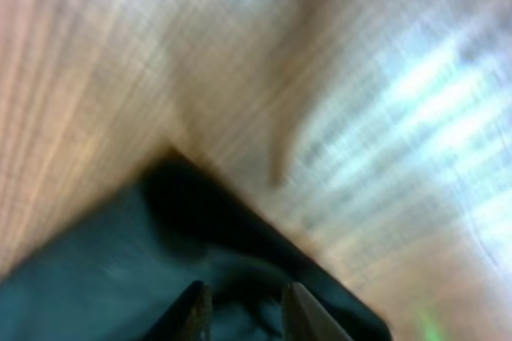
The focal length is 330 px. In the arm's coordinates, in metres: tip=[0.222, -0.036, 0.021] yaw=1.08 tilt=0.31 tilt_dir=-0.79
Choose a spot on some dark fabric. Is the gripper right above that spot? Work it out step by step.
Dark fabric: pixel (173, 235)
Going straight down, the gripper lands at: (252, 221)
Offset right in the picture ≈ -0.030 m
Offset up in the picture ≈ -0.012 m
Picture right, in the arm's axes = (cos(yaw), sin(yaw)) = (cos(1.08), sin(1.08)) = (0.471, 0.882)
Picture up, in the arm's axes = (-sin(yaw), cos(yaw)) = (-0.882, 0.471)
Move = offset right × picture right + offset up × picture up = -0.030 × (0.471, 0.882) + (-0.012) × (-0.882, 0.471) = (-0.004, -0.032) m
New position = tip + move = (0.222, -0.036) + (-0.004, -0.032) = (0.218, -0.068) m
Distance to move = √((-0.004)² + (-0.032)²) = 0.032 m
Lined up (within 0.02 m)? 0.032 ≥ 0.02, so no
